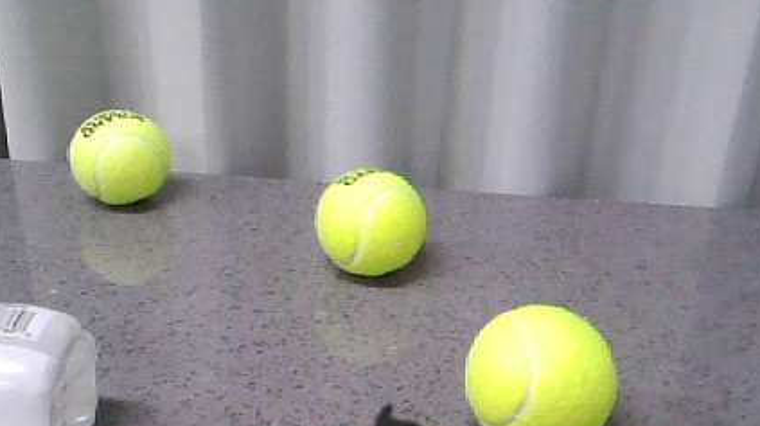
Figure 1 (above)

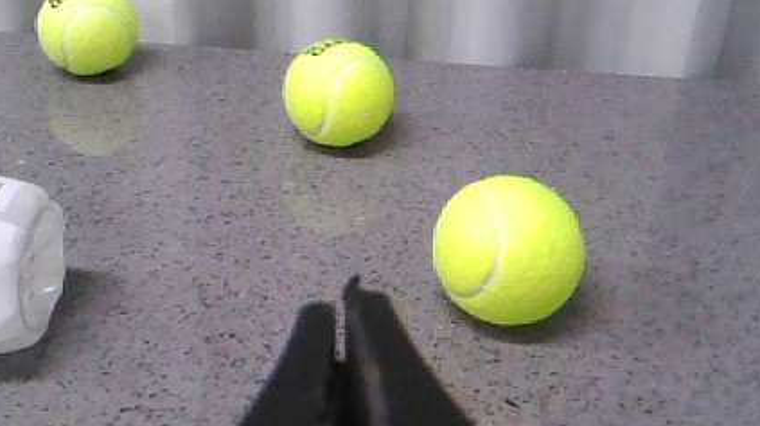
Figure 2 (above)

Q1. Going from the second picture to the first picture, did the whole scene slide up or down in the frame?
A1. down

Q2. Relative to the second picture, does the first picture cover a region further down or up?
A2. up

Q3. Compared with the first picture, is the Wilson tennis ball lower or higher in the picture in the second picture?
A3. higher

